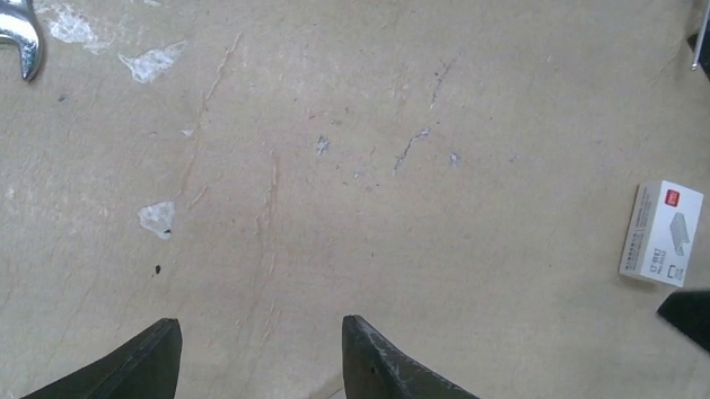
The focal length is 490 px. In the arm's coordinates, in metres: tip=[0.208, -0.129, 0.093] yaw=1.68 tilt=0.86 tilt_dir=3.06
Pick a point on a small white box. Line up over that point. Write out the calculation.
Small white box: at (667, 209)
Spot straight below the gripper: (231, 299)
Offset right in the image ≈ 0.235 m
Offset up in the image ≈ 0.046 m
Image right, in the arm's axes = (cos(yaw), sin(yaw)) = (cos(1.68), sin(1.68)) = (-0.109, 0.994)
Image up, in the arm's axes = (-sin(yaw), cos(yaw)) = (-0.994, -0.109)
Move = offset right * image right + offset up * image up = 0.235 * (-0.109, 0.994) + 0.046 * (-0.994, -0.109) = (-0.071, 0.229) m
New position = tip + move = (0.208, -0.129) + (-0.071, 0.229) = (0.137, 0.100) m
Distance to move = sqrt((-0.071)^2 + 0.229^2) = 0.240 m
Lined up already (within 0.02 m)? 0.240 >= 0.02, so no
